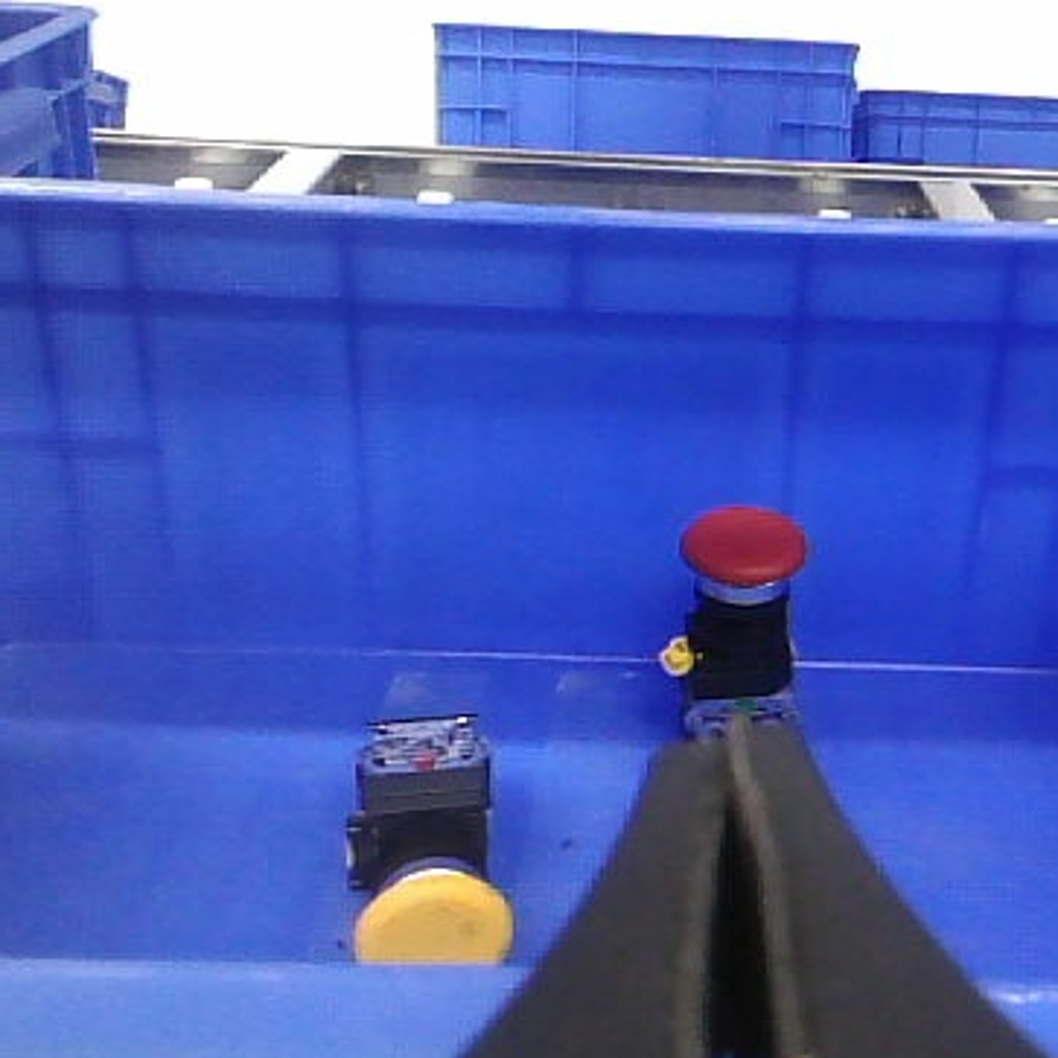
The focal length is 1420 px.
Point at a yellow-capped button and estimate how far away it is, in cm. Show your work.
Pixel: (429, 875)
Opposite edges: (359, 915), (514, 915)
Size in the image = 514 − 359 = 155 px
Physical size ≈ 3.4 cm
Distance from the camera = focal length × physical size / size in the image = 1420 × 3.4 / 155 = 31.1 cm
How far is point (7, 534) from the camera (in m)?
0.435
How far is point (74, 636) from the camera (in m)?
0.450
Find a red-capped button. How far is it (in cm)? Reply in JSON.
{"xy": [741, 590], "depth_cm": 39.4}
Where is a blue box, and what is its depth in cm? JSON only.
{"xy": [406, 1018], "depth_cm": 14.9}
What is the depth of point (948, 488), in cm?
44.0
